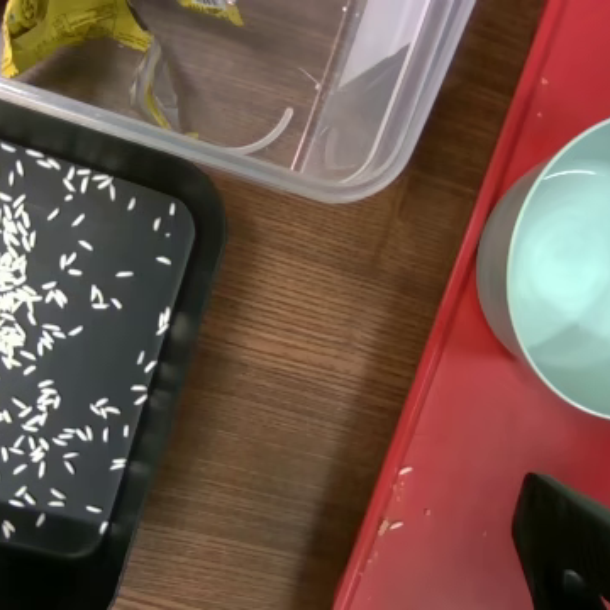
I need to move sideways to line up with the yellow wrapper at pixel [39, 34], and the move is 6.9 centimeters to the left.
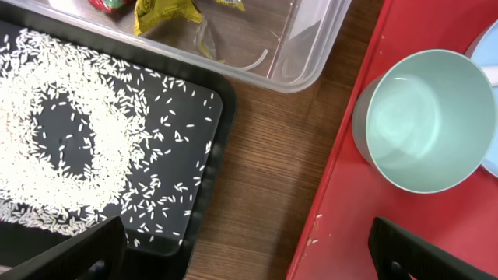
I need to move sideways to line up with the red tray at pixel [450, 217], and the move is 22.0 centimeters to the right.
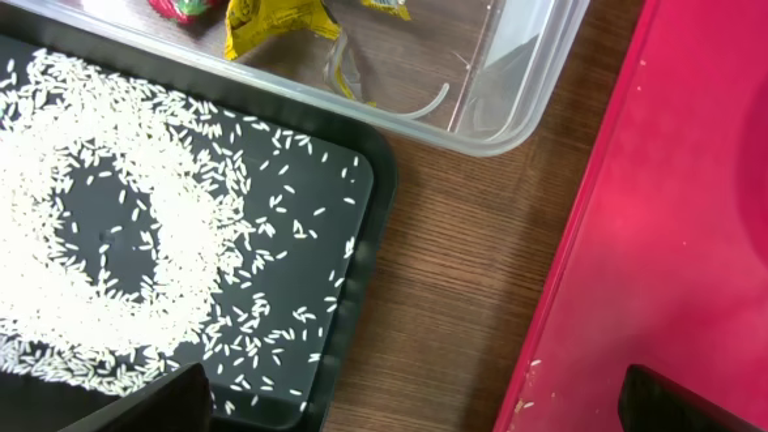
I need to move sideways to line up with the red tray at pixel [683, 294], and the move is 16.5 centimeters to the right.
